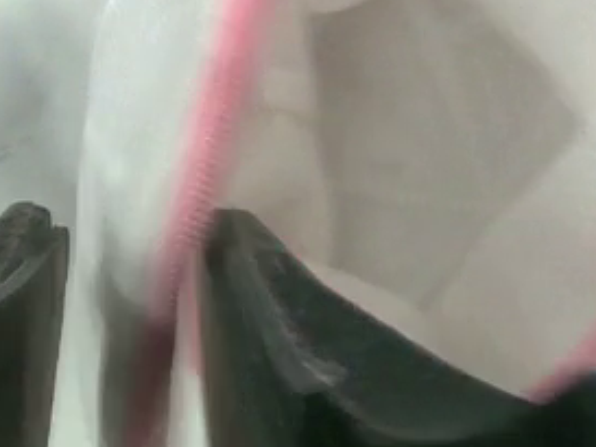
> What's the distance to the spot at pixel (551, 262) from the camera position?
The camera is 0.21 m from the spot at pixel (551, 262).
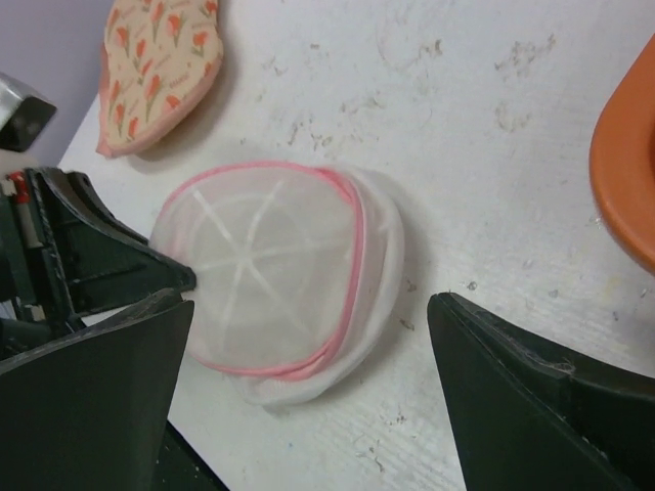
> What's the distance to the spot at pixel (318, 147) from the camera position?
The camera is 0.36 m from the spot at pixel (318, 147).
